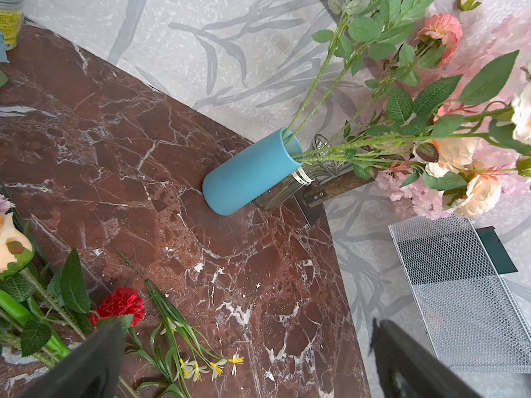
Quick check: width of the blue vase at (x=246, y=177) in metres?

approx. 0.084 m

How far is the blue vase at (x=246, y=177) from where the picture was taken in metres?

approx. 0.476 m

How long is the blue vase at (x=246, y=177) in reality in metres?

approx. 0.219 m

